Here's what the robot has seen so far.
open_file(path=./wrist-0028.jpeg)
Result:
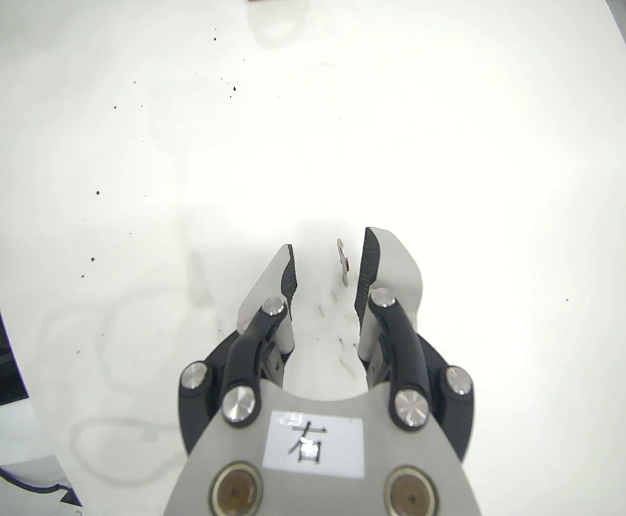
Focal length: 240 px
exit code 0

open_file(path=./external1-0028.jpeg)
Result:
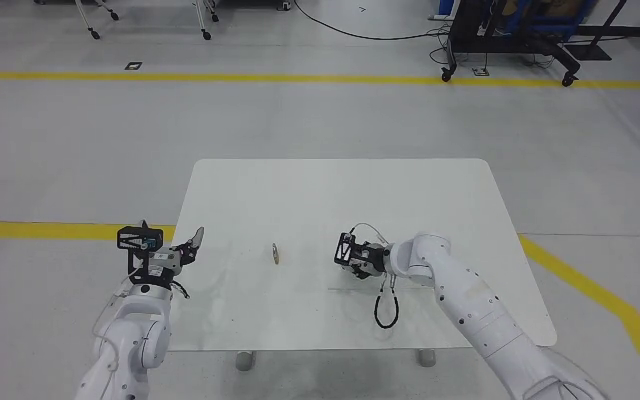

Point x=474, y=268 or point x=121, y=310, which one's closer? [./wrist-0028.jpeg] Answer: point x=121, y=310
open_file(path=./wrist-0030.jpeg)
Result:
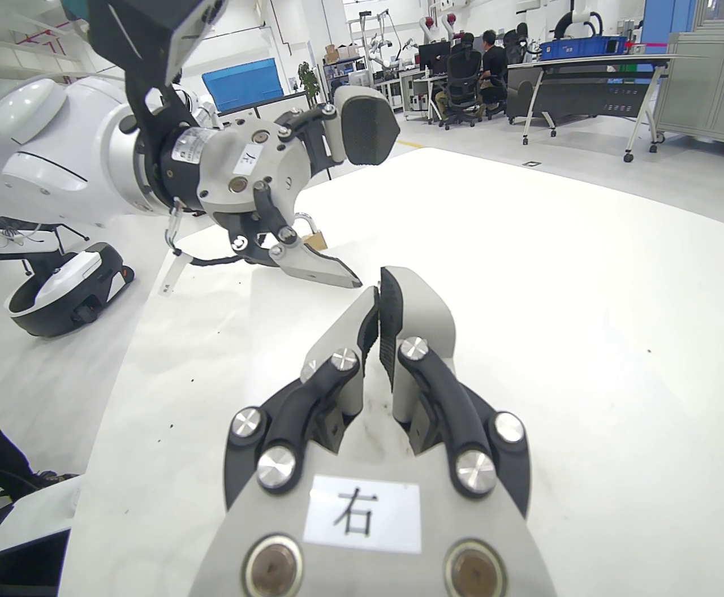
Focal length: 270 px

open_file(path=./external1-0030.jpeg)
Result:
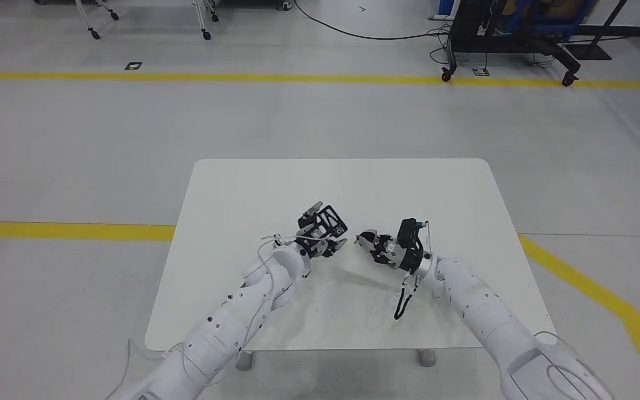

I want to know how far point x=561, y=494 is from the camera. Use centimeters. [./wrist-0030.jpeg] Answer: 11.8
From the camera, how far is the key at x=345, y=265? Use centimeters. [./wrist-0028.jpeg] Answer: 14.8
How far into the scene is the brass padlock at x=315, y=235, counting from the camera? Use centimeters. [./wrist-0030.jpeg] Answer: 33.3
